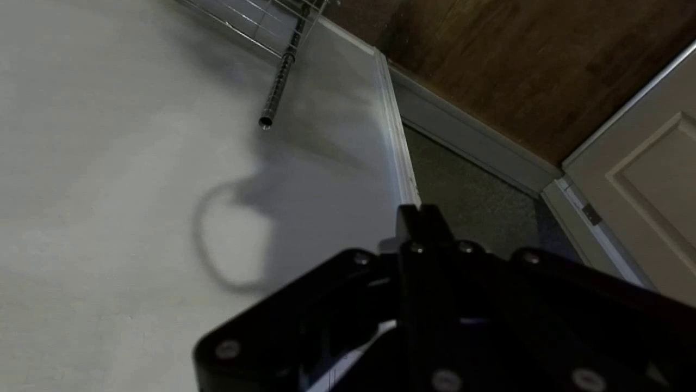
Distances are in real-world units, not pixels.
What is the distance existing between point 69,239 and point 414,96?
1359 mm

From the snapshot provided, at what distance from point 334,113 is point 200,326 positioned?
1.906ft

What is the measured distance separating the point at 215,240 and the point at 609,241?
143.6 cm

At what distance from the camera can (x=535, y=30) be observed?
1403mm

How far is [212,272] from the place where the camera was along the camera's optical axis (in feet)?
1.336

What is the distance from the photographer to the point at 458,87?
153.5 centimetres

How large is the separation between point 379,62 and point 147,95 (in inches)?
37.51

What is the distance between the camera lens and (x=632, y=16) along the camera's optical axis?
4.500 feet

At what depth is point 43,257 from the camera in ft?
1.096

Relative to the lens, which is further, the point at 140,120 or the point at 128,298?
the point at 140,120

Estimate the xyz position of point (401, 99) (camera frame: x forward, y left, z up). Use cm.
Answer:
(155.9, -20.2, 38.1)

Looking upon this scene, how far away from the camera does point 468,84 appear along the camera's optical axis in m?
1.529

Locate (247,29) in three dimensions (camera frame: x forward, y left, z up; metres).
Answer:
(0.925, 0.237, 0.389)

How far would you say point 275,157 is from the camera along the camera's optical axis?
616 millimetres

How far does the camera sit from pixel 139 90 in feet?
1.823

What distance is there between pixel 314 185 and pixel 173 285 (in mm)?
284

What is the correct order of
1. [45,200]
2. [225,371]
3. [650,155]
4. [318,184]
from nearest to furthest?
[225,371] → [45,200] → [318,184] → [650,155]

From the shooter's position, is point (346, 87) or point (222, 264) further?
point (346, 87)

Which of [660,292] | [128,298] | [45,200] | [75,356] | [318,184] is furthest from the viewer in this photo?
[660,292]

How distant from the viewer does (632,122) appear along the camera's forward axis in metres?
1.506

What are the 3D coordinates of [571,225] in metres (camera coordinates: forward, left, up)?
(1.586, -0.881, -0.110)

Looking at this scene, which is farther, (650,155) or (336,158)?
(650,155)

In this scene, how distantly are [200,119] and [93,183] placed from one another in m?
0.204
